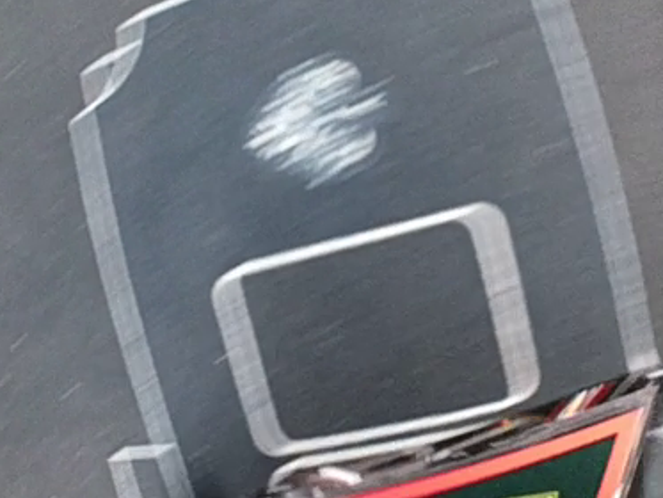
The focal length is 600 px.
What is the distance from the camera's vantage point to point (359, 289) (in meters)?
0.10

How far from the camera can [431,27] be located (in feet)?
0.30

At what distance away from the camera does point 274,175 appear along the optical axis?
9.9 cm

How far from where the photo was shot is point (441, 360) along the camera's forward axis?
0.10 m

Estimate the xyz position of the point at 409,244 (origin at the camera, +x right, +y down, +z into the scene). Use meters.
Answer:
(0.012, -0.001, 0.095)

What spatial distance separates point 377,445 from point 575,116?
0.06 meters

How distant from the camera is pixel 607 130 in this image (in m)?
0.09

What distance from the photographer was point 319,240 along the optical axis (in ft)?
0.32

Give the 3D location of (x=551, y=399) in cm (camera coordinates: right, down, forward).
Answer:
(3.6, 2.5, 9.2)

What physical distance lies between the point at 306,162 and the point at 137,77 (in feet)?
0.12

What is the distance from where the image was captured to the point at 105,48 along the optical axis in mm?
104

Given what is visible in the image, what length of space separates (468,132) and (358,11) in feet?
0.09

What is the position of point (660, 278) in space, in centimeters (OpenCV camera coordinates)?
(5.3, 0.5, 8.8)

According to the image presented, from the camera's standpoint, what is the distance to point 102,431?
4.30 inches

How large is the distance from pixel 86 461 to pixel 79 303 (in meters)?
0.03

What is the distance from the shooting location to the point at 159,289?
10.4cm

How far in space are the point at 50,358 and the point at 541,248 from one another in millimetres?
94

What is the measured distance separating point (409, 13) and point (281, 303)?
0.05m
